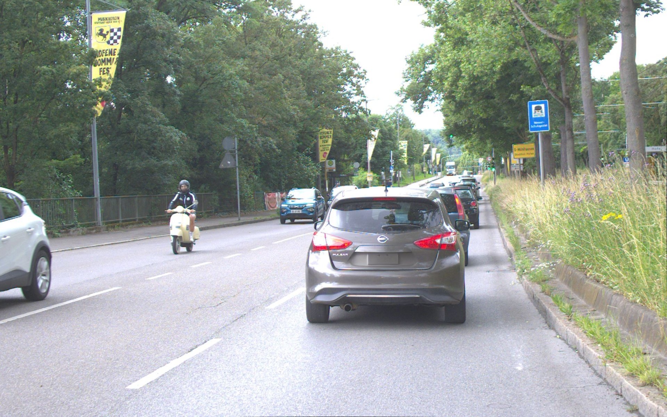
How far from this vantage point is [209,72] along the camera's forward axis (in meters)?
51.8

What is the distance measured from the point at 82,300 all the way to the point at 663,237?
7.98 metres

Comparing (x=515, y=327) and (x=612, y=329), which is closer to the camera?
(x=612, y=329)

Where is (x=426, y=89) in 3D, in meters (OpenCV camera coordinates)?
(4.89, -5.86, 61.00)

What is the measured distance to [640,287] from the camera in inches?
421

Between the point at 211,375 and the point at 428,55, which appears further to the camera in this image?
the point at 428,55

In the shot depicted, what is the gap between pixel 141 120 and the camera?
46166 mm

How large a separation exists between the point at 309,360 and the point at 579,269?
6.27 meters

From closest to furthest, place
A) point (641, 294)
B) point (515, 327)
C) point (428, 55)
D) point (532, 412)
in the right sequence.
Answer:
point (532, 412), point (641, 294), point (515, 327), point (428, 55)

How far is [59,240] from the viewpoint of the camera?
1625 cm

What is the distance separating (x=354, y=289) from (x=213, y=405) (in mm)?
4191

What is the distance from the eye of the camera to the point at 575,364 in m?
10.3

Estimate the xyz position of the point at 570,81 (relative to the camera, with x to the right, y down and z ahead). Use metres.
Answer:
(8.50, -4.35, 42.28)

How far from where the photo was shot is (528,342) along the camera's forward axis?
37.9 feet

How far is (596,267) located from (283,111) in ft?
162

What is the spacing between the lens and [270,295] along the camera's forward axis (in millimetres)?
16612

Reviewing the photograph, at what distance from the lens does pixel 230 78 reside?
170 ft

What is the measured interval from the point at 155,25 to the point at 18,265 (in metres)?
32.2

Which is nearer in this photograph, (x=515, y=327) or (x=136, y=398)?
(x=136, y=398)

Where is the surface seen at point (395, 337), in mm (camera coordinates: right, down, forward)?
(656, 1347, 12104)

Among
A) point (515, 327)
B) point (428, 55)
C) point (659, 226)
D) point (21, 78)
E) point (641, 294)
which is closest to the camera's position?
point (641, 294)

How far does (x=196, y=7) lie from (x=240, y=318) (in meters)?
48.7

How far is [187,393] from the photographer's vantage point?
8900 mm
